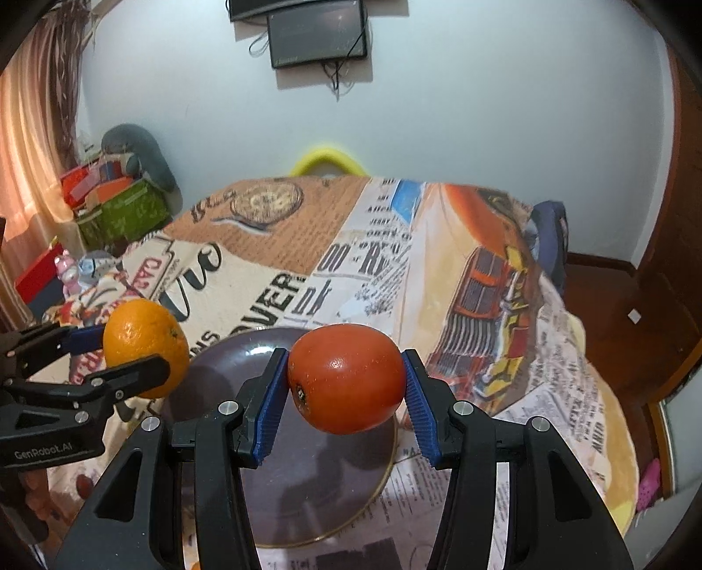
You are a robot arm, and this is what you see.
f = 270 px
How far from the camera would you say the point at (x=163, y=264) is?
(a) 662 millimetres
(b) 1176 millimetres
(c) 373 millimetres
(c) 373 millimetres
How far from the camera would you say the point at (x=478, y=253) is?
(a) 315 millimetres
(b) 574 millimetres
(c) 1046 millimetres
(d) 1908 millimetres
(a) 315 millimetres
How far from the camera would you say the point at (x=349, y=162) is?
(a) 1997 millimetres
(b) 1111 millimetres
(b) 1111 millimetres
